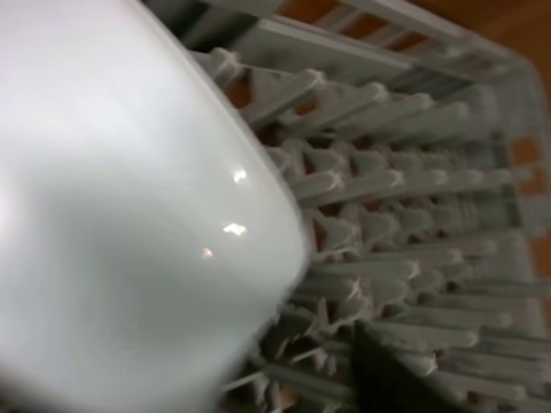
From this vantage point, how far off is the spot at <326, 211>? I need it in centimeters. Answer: 28.7 cm.
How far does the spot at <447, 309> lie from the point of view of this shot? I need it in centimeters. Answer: 31.8 cm.
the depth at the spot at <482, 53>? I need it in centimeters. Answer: 32.9 cm.
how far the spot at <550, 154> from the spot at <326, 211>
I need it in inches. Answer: 10.4 in.
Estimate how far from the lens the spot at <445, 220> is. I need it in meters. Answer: 0.389 m.
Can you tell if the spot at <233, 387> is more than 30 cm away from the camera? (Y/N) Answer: N.
